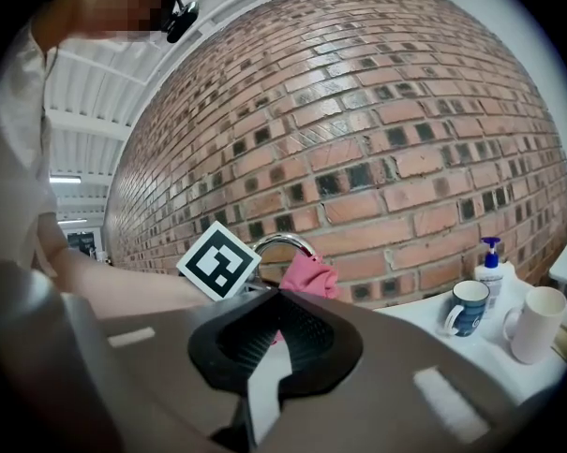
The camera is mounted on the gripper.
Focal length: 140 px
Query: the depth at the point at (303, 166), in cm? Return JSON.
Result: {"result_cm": 29.9}
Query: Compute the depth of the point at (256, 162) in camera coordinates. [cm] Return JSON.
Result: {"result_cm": 34.1}
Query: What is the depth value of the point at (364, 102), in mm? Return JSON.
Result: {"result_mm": 230}
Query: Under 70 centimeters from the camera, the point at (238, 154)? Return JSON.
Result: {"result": true}
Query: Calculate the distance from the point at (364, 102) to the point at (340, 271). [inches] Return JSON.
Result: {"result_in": 15.2}
